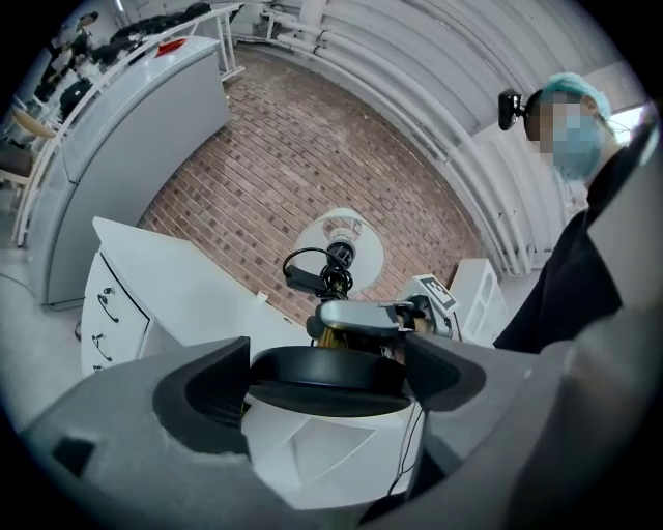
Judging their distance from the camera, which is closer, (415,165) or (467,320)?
(467,320)

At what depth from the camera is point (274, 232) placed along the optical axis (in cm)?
86.2

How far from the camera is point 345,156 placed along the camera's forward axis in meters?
0.985

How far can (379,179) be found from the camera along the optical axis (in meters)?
1.054

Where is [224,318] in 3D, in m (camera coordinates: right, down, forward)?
(-0.365, 0.189, 0.457)

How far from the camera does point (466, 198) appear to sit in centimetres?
131.1

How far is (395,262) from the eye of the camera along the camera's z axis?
1073 mm

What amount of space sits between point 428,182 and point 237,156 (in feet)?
5.027

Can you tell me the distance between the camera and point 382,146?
1.076m

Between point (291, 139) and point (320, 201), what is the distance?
50.4 cm

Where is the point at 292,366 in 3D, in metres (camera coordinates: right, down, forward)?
(-0.022, 0.058, 0.077)

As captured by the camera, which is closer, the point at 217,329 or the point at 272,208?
the point at 217,329

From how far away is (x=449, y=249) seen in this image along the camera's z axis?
1247mm

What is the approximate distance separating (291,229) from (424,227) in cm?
103.6

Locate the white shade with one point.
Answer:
[363,243]

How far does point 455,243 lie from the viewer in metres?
1.278

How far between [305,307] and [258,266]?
0.362m

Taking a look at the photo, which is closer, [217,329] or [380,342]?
[380,342]
